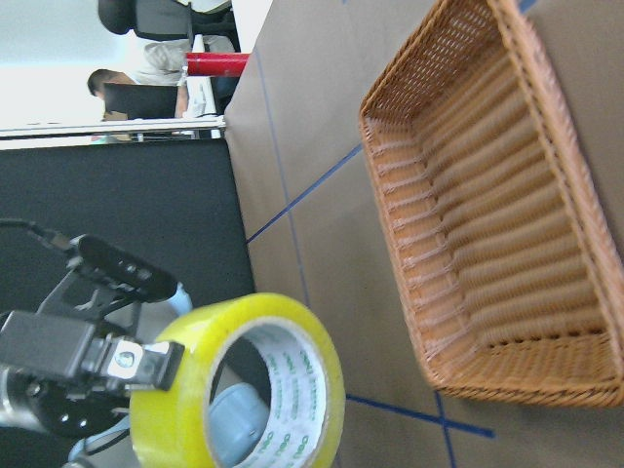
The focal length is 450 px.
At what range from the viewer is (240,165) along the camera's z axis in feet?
4.409

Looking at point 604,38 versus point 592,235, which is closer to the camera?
point 592,235

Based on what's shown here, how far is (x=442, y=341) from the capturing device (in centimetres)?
50.6

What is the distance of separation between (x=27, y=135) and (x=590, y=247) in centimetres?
132.0

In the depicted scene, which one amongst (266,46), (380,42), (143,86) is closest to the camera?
(380,42)

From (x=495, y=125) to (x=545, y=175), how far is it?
0.075 meters

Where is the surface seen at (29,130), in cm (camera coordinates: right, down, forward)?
(-74.8, -27.1, 118.7)

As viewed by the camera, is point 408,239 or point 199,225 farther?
point 199,225

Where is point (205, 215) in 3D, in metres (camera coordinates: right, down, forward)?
(-0.329, -0.051, 1.375)

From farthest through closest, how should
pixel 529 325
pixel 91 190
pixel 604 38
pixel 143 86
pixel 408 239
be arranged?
pixel 143 86 → pixel 91 190 → pixel 408 239 → pixel 529 325 → pixel 604 38

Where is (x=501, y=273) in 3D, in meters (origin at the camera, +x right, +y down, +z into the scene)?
(0.190, 0.041, 0.455)

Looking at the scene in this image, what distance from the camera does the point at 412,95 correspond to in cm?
51.1

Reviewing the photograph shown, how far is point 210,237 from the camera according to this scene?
1.368 meters

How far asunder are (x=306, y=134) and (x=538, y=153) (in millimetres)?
530

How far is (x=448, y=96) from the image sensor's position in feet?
1.603

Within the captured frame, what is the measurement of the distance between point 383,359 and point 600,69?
1.664ft

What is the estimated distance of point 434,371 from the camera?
0.493 metres

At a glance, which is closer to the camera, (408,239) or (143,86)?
(408,239)

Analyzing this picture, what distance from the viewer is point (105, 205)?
1282mm

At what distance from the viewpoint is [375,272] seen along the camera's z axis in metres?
0.702

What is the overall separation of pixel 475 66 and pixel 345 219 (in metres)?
0.369

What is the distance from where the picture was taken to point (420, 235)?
528mm

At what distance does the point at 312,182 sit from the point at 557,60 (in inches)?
21.29
